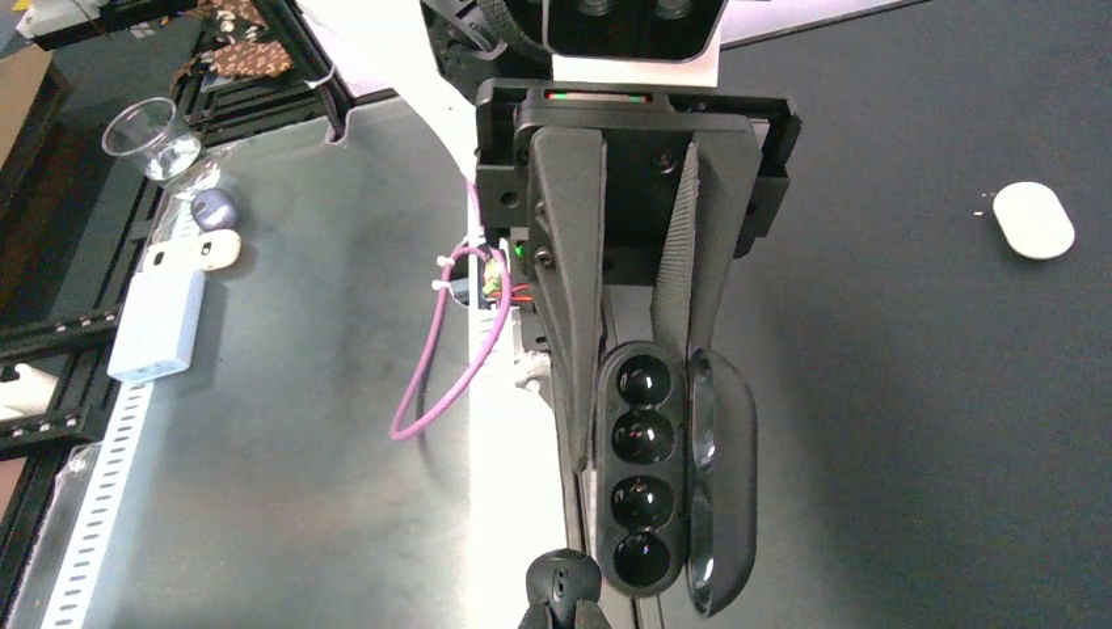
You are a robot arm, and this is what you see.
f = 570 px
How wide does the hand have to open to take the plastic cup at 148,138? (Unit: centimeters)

Looks like 7.4 centimetres.

